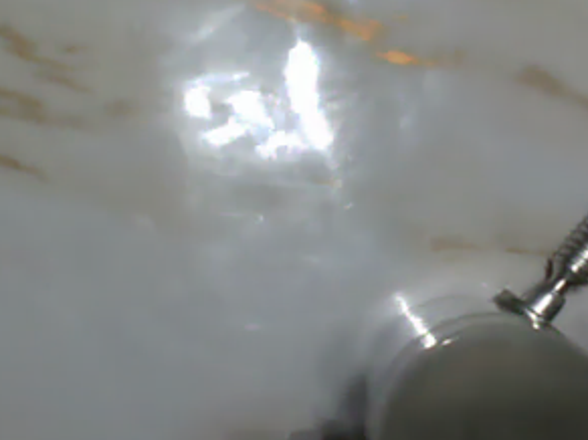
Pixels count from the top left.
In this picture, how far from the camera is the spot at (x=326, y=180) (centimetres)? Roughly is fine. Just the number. 30
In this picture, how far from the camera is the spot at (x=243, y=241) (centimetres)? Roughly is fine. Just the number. 30
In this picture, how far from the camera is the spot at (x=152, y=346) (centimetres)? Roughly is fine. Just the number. 30
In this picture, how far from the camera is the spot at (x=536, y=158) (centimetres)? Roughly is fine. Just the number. 30
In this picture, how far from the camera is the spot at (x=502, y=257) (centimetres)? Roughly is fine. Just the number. 30
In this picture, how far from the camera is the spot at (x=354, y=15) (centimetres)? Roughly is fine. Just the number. 30
